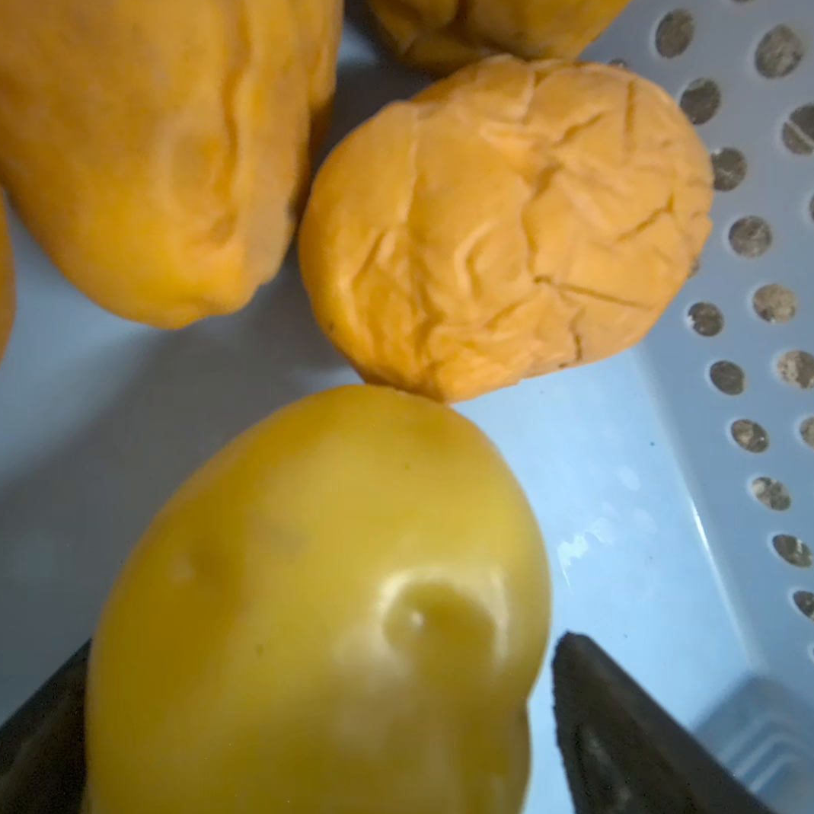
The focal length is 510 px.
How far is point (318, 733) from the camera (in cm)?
6.1
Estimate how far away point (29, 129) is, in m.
0.068
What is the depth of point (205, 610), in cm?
6.3
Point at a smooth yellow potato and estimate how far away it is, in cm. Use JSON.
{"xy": [310, 551], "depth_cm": 6.4}
